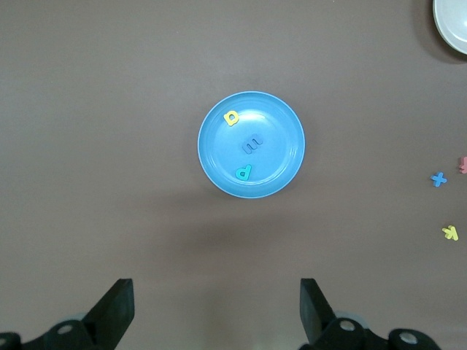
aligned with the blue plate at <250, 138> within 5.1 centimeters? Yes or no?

no

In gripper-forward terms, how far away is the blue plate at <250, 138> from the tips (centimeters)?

around 38.1 centimeters

